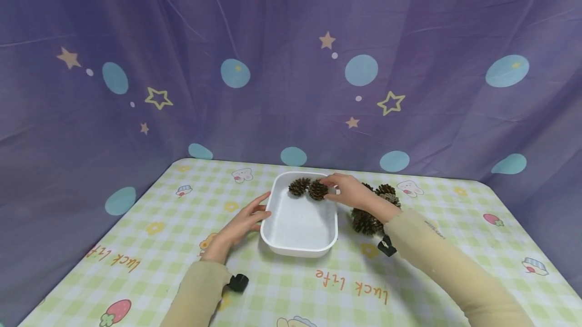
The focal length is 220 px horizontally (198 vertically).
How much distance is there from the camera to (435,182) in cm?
65.7

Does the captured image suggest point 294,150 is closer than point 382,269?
No

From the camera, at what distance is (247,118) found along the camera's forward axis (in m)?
0.62

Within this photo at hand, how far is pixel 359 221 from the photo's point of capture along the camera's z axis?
19.35 inches

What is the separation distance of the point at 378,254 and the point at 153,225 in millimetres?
537

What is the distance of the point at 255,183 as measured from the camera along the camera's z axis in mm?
653

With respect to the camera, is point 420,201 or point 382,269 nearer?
point 382,269

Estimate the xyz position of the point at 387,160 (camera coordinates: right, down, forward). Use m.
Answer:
(0.275, -0.010, 0.662)

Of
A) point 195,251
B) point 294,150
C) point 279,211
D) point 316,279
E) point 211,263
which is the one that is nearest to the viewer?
point 211,263

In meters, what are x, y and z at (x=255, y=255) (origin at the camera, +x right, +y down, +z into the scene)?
(-0.090, 0.221, 0.470)

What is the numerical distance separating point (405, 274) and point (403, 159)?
353 mm

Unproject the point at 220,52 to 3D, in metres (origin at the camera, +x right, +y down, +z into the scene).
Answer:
(-0.176, -0.283, 0.497)

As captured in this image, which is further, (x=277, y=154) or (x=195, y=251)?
(x=277, y=154)

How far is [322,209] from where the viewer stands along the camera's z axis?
1.878ft

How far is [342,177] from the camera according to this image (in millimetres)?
468

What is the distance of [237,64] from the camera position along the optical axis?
0.49m

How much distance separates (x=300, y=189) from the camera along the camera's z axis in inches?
23.11

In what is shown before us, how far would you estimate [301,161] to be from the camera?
69.7 cm

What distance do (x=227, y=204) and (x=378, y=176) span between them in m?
0.47

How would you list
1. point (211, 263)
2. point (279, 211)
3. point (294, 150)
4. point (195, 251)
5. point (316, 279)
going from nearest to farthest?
point (211, 263)
point (316, 279)
point (195, 251)
point (279, 211)
point (294, 150)

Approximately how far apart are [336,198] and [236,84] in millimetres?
388

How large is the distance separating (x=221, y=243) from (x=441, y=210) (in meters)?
0.55

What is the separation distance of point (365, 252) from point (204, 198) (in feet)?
1.45
